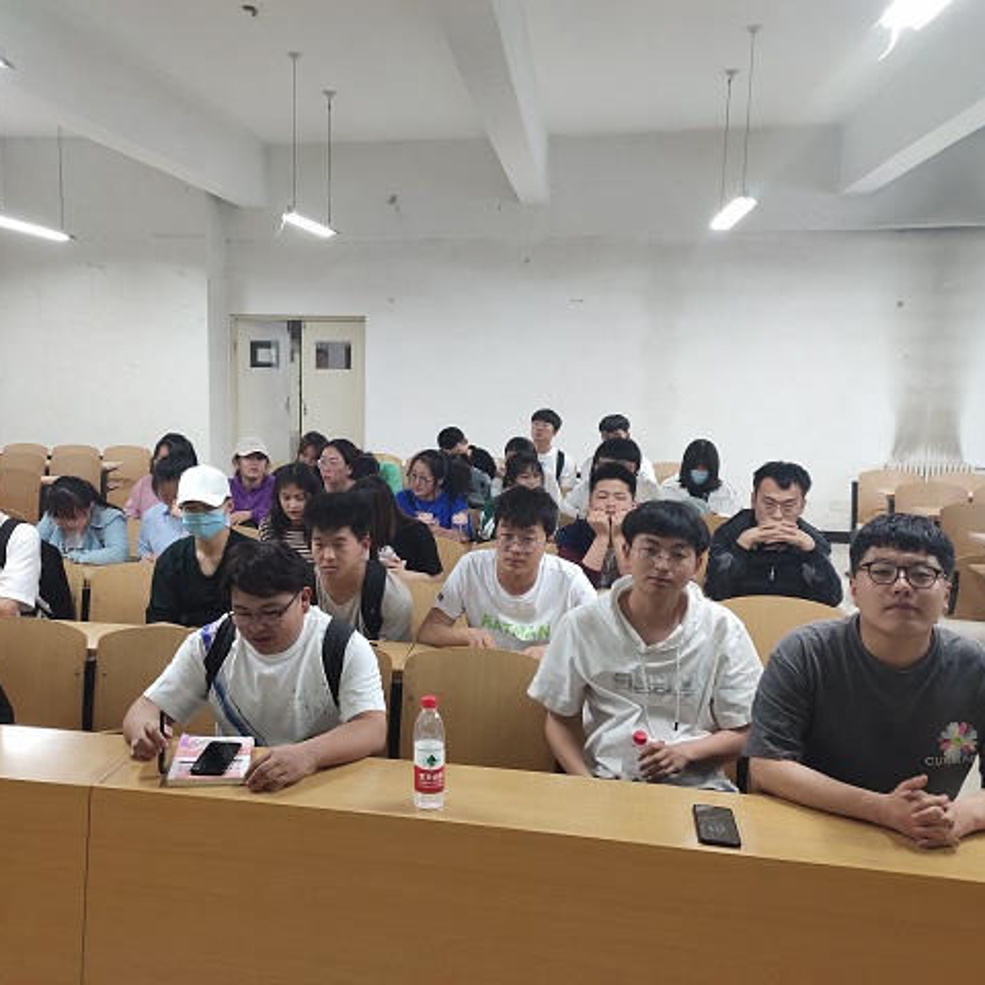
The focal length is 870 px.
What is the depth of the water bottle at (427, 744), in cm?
174.3
